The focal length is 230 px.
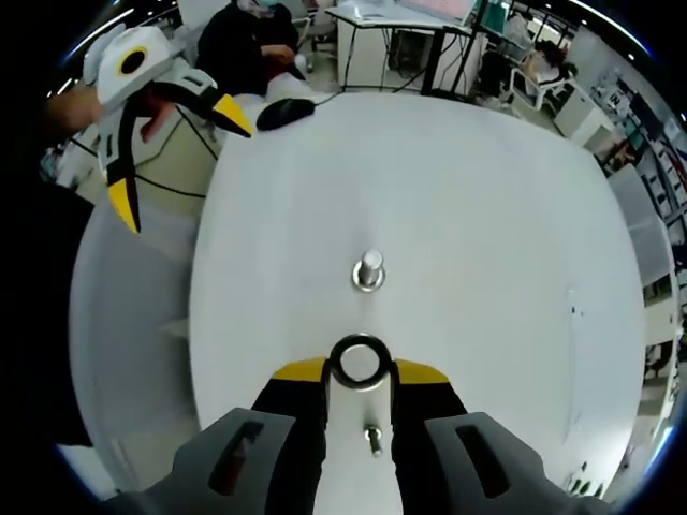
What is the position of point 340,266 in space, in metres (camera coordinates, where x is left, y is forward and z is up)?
(0.011, 0.258, -0.004)

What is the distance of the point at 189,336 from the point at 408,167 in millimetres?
380

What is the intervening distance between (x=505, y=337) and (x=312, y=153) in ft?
1.22

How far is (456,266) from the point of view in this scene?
26.0 cm

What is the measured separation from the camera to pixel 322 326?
23.7 cm

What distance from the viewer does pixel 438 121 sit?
1.144 ft

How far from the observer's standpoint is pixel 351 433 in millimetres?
198

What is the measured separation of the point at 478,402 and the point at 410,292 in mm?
168

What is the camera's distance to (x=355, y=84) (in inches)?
50.50

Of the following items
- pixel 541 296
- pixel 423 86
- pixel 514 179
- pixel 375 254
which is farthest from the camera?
pixel 423 86

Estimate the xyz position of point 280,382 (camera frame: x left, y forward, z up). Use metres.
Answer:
(0.028, 0.078, -0.047)

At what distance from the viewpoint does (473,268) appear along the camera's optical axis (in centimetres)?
25.9

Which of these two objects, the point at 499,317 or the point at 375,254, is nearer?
the point at 375,254

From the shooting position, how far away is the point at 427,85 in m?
0.58

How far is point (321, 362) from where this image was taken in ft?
0.32

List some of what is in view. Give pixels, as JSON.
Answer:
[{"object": "washer", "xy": [335, 363]}]

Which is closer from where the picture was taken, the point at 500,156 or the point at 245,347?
the point at 245,347

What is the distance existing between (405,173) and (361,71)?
57.58 inches
